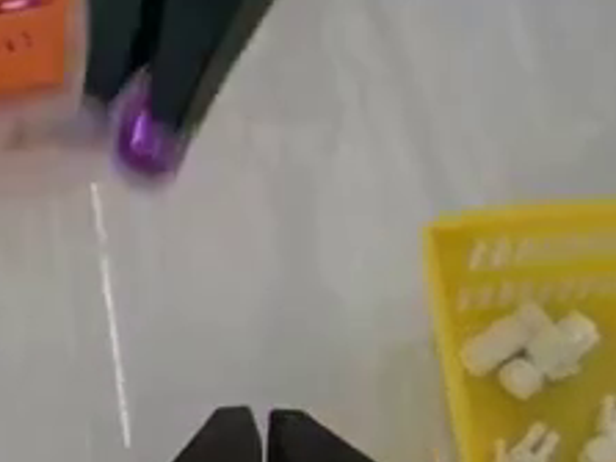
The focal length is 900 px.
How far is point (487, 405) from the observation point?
0.993ft

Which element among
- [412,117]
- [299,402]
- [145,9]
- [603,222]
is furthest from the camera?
[412,117]

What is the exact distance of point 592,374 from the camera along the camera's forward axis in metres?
0.31

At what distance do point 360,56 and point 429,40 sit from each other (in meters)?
0.03

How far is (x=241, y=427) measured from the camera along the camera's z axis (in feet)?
0.32

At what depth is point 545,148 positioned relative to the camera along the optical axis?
36.0 centimetres

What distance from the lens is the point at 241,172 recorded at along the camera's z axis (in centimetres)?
34.9

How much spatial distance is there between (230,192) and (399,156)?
0.07 meters

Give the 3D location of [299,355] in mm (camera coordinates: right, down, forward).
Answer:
(-4, 44, 315)

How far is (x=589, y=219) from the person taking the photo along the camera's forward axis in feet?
0.94

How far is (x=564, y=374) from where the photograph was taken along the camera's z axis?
306 millimetres

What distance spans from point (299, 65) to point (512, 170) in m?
0.09

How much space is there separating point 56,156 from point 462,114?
161 mm

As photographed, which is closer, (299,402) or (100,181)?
(299,402)

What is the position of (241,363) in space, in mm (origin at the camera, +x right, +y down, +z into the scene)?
(-24, 47, 313)

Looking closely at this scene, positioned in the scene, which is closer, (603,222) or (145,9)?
(145,9)

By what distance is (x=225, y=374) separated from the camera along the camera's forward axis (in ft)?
1.02

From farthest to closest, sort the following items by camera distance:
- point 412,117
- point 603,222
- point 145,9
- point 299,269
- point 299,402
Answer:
point 412,117
point 299,269
point 299,402
point 603,222
point 145,9

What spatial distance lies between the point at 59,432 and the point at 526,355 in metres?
0.16

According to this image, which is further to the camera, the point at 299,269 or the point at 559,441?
the point at 299,269

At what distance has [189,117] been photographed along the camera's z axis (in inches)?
4.46

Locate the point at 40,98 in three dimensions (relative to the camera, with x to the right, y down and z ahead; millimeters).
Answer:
(-111, -55, 361)

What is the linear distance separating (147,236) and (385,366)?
10.0 centimetres
